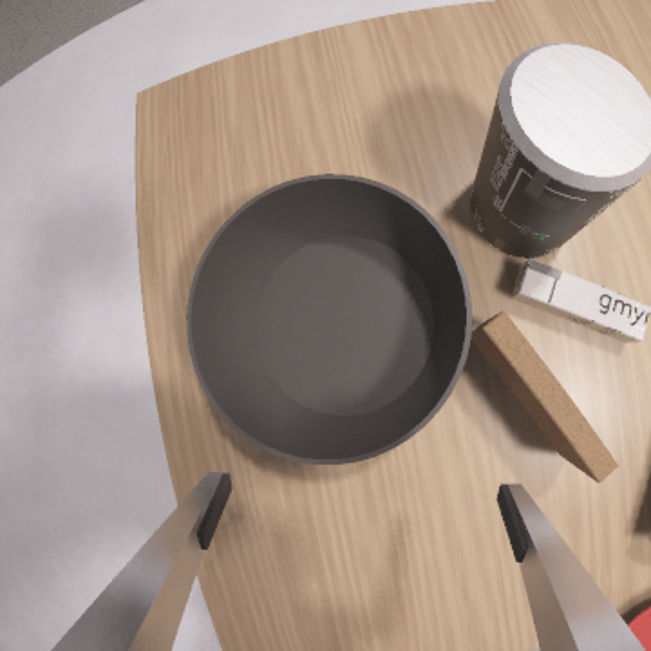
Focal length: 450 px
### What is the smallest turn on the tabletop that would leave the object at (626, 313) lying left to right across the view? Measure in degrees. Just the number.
21

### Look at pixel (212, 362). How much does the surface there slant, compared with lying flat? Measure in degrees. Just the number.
86

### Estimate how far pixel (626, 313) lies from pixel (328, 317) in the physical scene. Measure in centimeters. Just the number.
17.1

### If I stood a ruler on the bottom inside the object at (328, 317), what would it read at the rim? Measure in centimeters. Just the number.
5.8

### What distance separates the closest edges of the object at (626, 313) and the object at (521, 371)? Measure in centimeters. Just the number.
2.1

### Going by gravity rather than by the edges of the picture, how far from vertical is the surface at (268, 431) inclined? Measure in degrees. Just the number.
5

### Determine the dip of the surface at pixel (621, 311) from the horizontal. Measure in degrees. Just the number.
0

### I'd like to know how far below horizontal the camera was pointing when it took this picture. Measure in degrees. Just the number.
77

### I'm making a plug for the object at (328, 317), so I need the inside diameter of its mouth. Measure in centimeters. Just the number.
13.1

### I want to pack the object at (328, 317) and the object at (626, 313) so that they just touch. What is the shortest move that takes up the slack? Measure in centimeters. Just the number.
3.5

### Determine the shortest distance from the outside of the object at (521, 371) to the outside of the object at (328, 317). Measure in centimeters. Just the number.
0.5

